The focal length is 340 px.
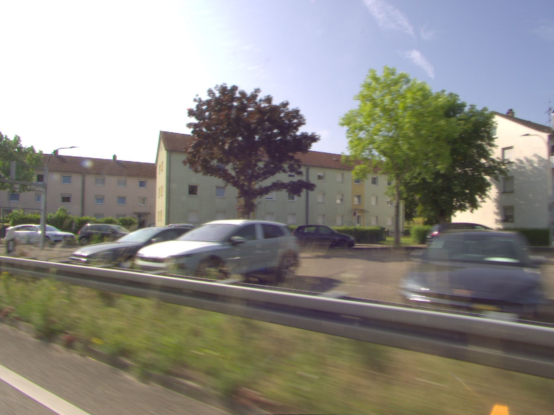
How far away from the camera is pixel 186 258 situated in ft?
22.1

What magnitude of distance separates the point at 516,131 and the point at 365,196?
1868 centimetres

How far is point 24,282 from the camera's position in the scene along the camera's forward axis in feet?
18.7

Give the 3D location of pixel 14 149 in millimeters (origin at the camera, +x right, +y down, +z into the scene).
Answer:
(-18999, -4025, 25911)

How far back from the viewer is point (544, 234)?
83.9ft

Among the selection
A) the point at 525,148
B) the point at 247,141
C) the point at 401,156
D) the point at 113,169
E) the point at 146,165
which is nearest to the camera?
the point at 401,156

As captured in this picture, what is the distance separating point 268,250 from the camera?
8546 mm

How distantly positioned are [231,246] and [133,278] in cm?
338

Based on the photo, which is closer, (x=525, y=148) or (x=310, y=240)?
(x=310, y=240)

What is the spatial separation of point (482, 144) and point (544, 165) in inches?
208

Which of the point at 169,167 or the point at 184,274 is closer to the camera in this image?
the point at 184,274

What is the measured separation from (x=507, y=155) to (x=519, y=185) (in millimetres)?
3114

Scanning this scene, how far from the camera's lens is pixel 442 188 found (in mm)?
27523

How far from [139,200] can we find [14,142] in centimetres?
2836

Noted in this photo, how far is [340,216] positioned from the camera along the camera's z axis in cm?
4341

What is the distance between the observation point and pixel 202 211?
118ft

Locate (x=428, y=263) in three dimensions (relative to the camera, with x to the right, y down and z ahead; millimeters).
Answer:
(2327, 823, 5068)

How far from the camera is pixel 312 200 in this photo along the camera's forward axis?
1635 inches

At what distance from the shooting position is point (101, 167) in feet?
175

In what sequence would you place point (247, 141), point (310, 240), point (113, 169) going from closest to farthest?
1. point (247, 141)
2. point (310, 240)
3. point (113, 169)

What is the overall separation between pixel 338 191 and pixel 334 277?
112ft

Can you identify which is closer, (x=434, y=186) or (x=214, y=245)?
(x=214, y=245)

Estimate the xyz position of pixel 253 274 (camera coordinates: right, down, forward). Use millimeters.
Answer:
(-551, 1529, 8044)
